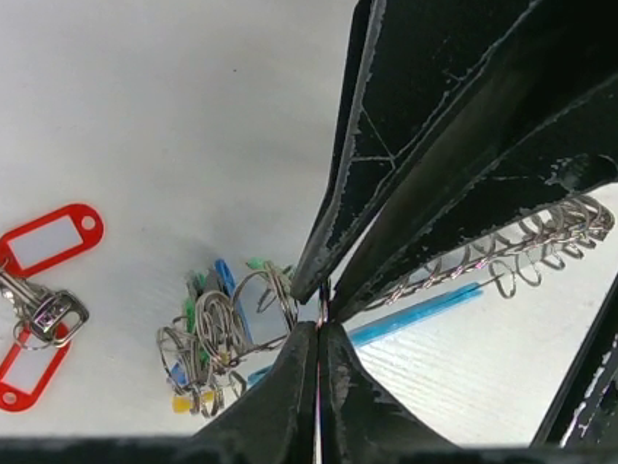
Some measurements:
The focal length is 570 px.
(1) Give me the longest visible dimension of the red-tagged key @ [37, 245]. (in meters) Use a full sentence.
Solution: The estimated length of the red-tagged key @ [37, 245] is 0.048 meters.
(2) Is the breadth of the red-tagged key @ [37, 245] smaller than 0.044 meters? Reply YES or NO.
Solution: YES
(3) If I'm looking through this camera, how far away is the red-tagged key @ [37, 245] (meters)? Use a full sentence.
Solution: From the viewpoint of this photo, the red-tagged key @ [37, 245] is 0.254 meters away.
